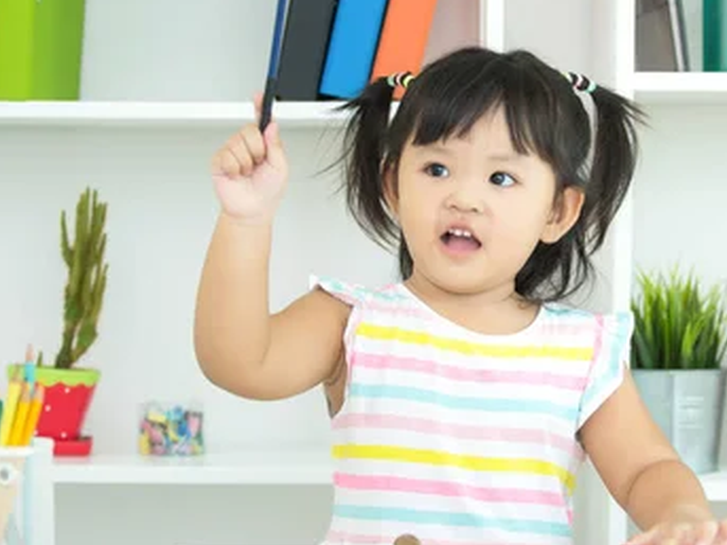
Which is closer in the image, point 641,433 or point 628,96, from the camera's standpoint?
point 641,433

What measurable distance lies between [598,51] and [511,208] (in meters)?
0.64

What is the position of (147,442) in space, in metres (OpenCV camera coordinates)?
(-0.27, 0.21, 2.04)

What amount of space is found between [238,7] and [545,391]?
0.86 meters

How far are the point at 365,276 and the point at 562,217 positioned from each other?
64 centimetres

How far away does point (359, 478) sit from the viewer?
148cm

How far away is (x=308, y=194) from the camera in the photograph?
2148 mm

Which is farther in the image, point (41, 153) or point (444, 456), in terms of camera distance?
point (41, 153)

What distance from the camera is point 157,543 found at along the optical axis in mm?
2191

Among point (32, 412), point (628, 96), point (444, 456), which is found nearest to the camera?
point (32, 412)

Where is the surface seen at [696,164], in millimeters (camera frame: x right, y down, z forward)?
(441, -143, 2141)

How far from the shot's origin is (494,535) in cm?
143

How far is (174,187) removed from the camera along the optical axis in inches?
85.0

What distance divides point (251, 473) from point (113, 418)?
1.03 feet

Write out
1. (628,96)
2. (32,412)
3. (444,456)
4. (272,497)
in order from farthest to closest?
1. (272,497)
2. (628,96)
3. (444,456)
4. (32,412)

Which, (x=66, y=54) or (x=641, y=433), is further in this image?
(x=66, y=54)

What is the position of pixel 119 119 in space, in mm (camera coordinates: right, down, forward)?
(-285, -179, 1924)

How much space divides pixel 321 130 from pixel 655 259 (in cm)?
48

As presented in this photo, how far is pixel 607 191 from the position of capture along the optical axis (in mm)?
1623

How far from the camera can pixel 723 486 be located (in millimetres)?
1849

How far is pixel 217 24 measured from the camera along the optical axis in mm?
2135

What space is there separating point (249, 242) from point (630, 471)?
41cm

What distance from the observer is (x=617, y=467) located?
57.5 inches
